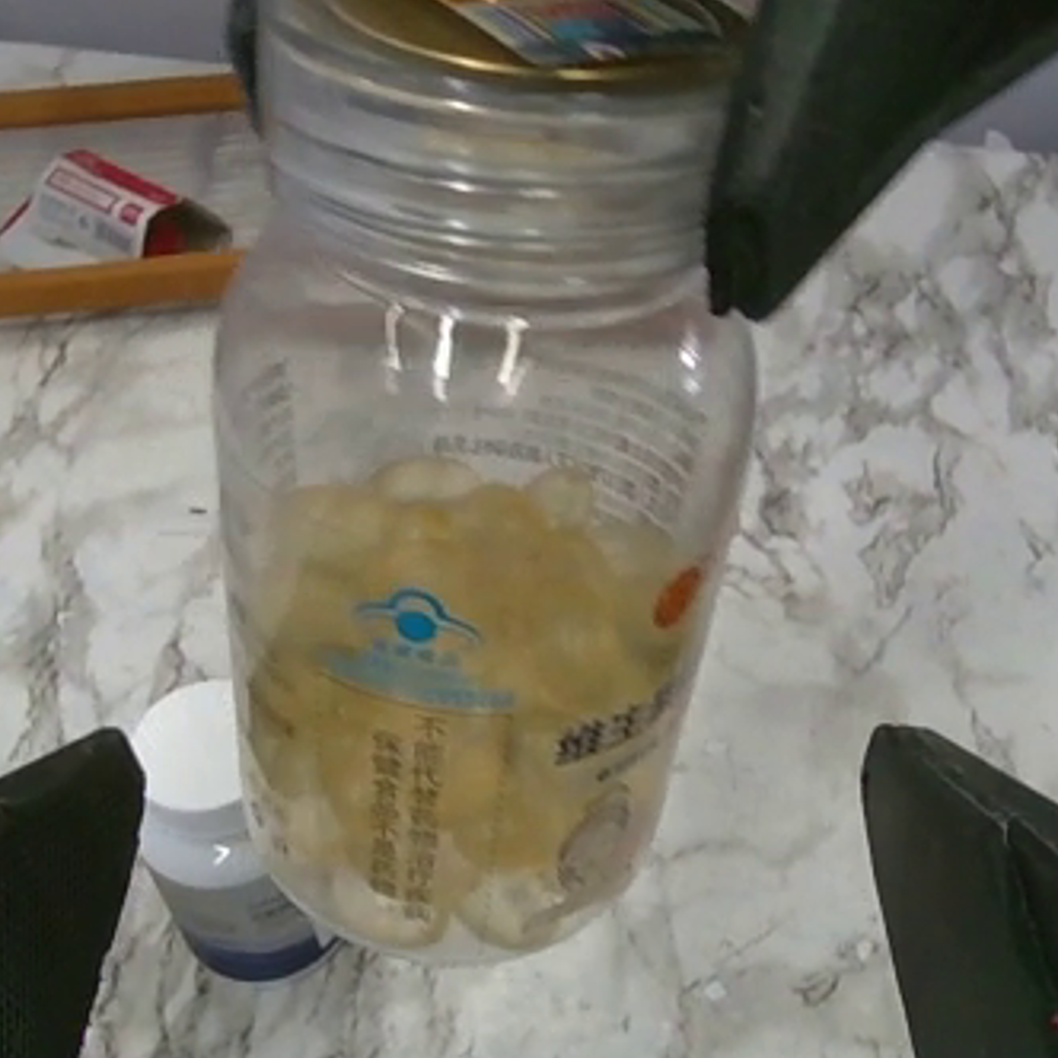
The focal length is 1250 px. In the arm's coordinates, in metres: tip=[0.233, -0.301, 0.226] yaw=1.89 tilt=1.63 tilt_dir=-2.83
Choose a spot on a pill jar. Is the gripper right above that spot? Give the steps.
Pill jar: pixel (482, 396)
Spot straight below the gripper: (502, 758)
Error right in the image ≈ 0.001 m
Error up in the image ≈ -0.012 m (measured parallel to the ground, though from here the point appears above the landing spot)
Image right, in the arm's axes = (cos(yaw), sin(yaw)) = (cos(1.89), sin(1.89)) = (-0.314, 0.949)
Image up, in the arm's axes = (-sin(yaw), cos(yaw)) = (-0.949, -0.314)
Move = error right × image right + error up × image up = 0.001 × (-0.314, 0.949) + (-0.012) × (-0.949, -0.314) = (0.011, 0.005) m
Target = tip + move = (0.233, -0.301) + (0.011, 0.005) = (0.244, -0.296) m
Distance to move = √(0.011² + 0.005²) = 0.012 m
Lined up (within 0.02 m)? 0.012 < 0.02, so yes
